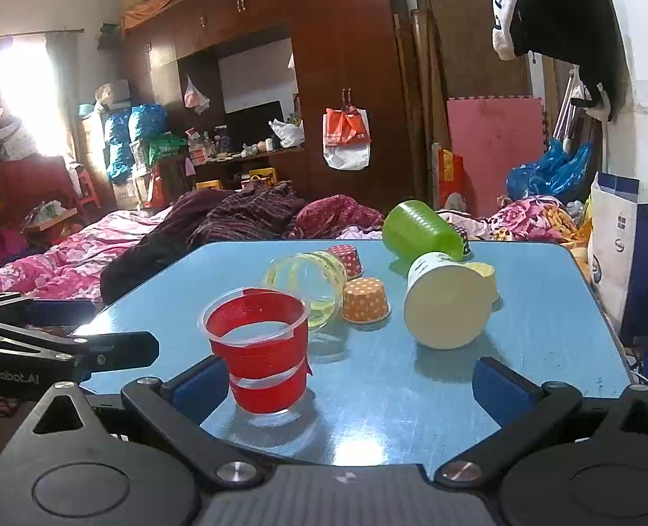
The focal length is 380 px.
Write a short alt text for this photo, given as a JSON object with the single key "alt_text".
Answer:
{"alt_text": "Several colorful cups on a light blue table in a cluttered room, with black gripper parts in the foreground."}
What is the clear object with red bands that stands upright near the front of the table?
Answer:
It is a clear plastic cup with red bands around it.
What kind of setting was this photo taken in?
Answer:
A cluttered room in a home
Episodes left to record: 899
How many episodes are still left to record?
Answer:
There are 899 episodes left to record.
Does the white paper cup at x=446, y=304 lie beyond 2 feet of the camera?
Answer:
No.
